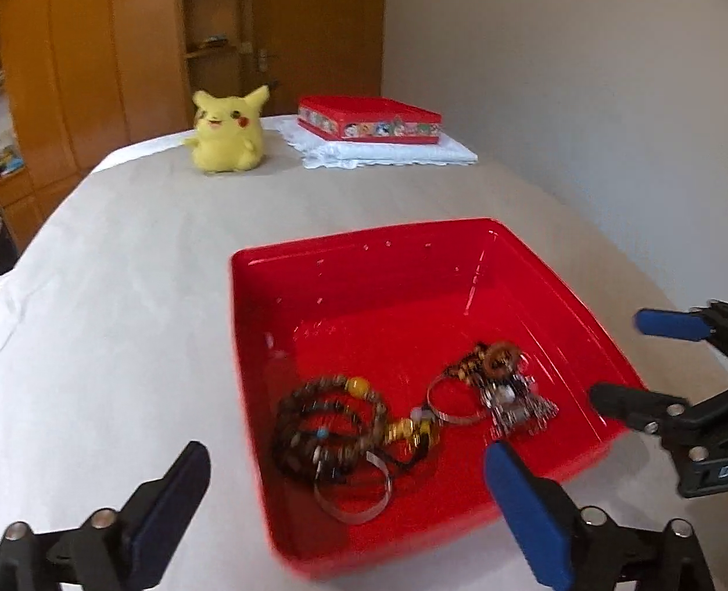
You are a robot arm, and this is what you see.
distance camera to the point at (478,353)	10 in
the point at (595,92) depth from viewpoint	34 in
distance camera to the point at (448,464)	8 in
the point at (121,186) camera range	22 in
